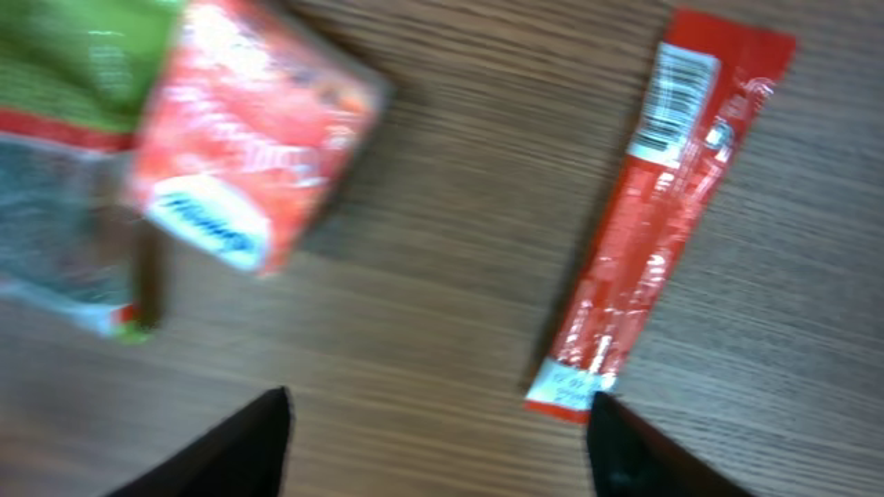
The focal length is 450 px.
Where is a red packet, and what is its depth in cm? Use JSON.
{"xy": [268, 102], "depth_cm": 12.1}
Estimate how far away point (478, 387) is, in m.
0.198
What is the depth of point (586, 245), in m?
0.164
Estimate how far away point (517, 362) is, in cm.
19.0
